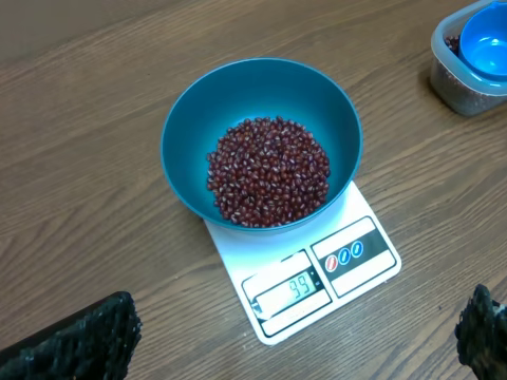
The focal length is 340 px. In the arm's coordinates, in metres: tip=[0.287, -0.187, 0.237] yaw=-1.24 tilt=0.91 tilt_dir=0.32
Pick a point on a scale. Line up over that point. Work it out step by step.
Scale: pixel (357, 253)
Spot straight below the gripper: (297, 343)
Offset right in the picture ≈ 0.057 m
Offset up in the picture ≈ 0.081 m
Picture right, in the arm's axes = (cos(yaw), sin(yaw)) = (cos(-1.24), sin(-1.24)) = (0.325, -0.946)
Picture up, in the arm's axes = (-sin(yaw), cos(yaw)) = (0.946, 0.325)
Move = offset right · picture right + offset up · picture up = 0.057 · (0.325, -0.946) + 0.081 · (0.946, 0.325) = (0.095, -0.028) m
Goal = tip + move = (0.287, -0.187) + (0.095, -0.028) = (0.382, -0.215) m
Distance to move = √(0.095² + (-0.028)²) = 0.099 m
Lined up before the move (within 0.02 m)? 0.099 ≥ 0.02, so no
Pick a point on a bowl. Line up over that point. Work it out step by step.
Bowl: pixel (194, 116)
Spot straight below the gripper: (297, 343)
Offset right in the picture ≈ -0.100 m
Offset up in the picture ≈ 0.192 m
Picture right, in the arm's axes = (cos(yaw), sin(yaw)) = (cos(-1.24), sin(-1.24)) = (0.325, -0.946)
Picture up, in the arm's axes = (-sin(yaw), cos(yaw)) = (0.946, 0.325)
Move = offset right · picture right + offset up · picture up = -0.100 · (0.325, -0.946) + 0.192 · (0.946, 0.325) = (0.149, 0.157) m
Goal = tip + move = (0.287, -0.187) + (0.149, 0.157) = (0.436, -0.030) m
Distance to move = √(0.149² + 0.157²) = 0.216 m
Lined up before the move (within 0.02 m)? 0.216 ≥ 0.02, so no
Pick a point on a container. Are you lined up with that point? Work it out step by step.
Container: pixel (452, 90)
Spot straight below the gripper: (297, 343)
Offset right in the picture ≈ 0.176 m
Offset up in the picture ≈ 0.270 m
Picture right, in the arm's axes = (cos(yaw), sin(yaw)) = (cos(-1.24), sin(-1.24)) = (0.325, -0.946)
Picture up, in the arm's axes = (-sin(yaw), cos(yaw)) = (0.946, 0.325)
Move = offset right · picture right + offset up · picture up = 0.176 · (0.325, -0.946) + 0.270 · (0.946, 0.325) = (0.313, -0.079) m
Goal = tip + move = (0.287, -0.187) + (0.313, -0.079) = (0.600, -0.266) m
Distance to move = √(0.313² + (-0.079)²) = 0.323 m
Lined up (within 0.02 m)? 0.323 ≥ 0.02, so no
